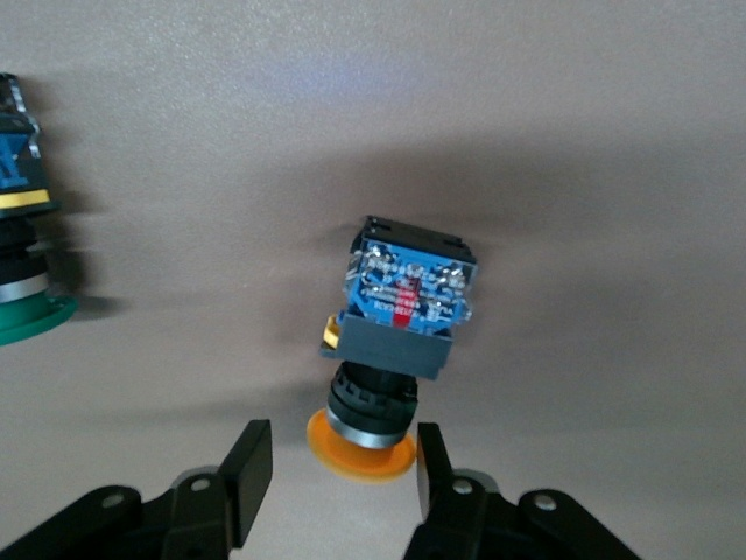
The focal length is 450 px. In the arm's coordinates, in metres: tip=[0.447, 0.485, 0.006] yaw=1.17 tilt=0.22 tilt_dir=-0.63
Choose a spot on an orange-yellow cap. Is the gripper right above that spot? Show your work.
Orange-yellow cap: pixel (356, 463)
Where the gripper would land: (346, 446)
Error right in the picture: about 0.005 m
Error up in the picture: about 0.005 m (measured in the arm's xy plane; from this camera angle, the point appears below the landing spot)
Picture right, in the arm's axes = (cos(yaw), sin(yaw)) = (cos(1.17), sin(1.17)) = (0.390, 0.921)
Picture up, in the arm's axes = (-sin(yaw), cos(yaw)) = (-0.921, 0.390)
Move = error right * picture right + error up * picture up = 0.005 * (0.390, 0.921) + 0.005 * (-0.921, 0.390) = (-0.003, 0.007) m
New position = tip + move = (0.447, 0.485) + (-0.003, 0.007) = (0.444, 0.492) m
Length of the move = sqrt((-0.003)^2 + 0.007^2) = 0.008 m
Lined up (within 0.02 m)? 0.008 < 0.02, so yes
